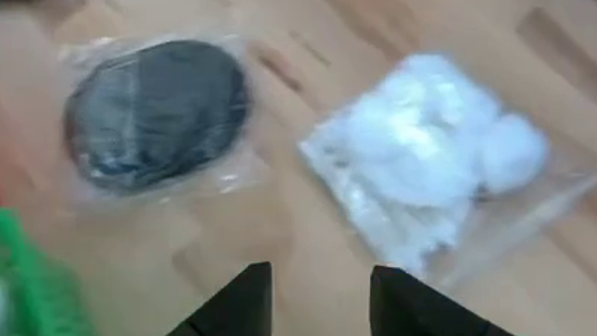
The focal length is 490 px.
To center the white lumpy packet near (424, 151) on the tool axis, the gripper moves 5.0 centimetres to the right and 0.4 centimetres up.
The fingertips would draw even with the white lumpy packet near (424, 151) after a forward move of 9.5 centimetres.
